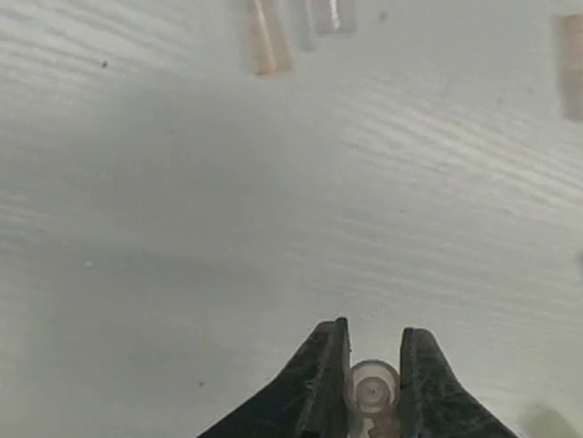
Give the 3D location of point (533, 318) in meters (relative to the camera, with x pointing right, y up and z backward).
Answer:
(0.081, -0.033, -0.225)

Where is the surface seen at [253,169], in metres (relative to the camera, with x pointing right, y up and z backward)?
(-0.010, 0.014, -0.201)

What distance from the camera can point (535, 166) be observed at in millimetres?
218

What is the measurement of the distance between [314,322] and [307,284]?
12mm

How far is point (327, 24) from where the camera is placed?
0.20m

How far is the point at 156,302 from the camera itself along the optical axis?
201mm

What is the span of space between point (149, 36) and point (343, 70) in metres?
0.05

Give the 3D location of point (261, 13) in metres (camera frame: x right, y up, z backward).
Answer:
(-0.008, 0.055, -0.196)

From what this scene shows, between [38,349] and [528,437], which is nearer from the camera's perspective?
[38,349]

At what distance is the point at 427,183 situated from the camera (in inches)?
8.33

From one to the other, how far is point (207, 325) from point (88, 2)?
90 millimetres

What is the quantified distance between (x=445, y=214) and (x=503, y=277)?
0.098ft

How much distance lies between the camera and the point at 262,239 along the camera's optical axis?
0.20 m

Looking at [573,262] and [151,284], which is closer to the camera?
[151,284]

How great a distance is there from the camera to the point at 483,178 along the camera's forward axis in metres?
0.21

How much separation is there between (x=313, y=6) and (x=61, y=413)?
0.430 feet

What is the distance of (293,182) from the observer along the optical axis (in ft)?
0.67

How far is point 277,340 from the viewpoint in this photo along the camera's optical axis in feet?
0.69

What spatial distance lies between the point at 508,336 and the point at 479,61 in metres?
0.09

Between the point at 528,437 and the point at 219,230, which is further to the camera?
the point at 528,437

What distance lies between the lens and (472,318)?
0.725 feet
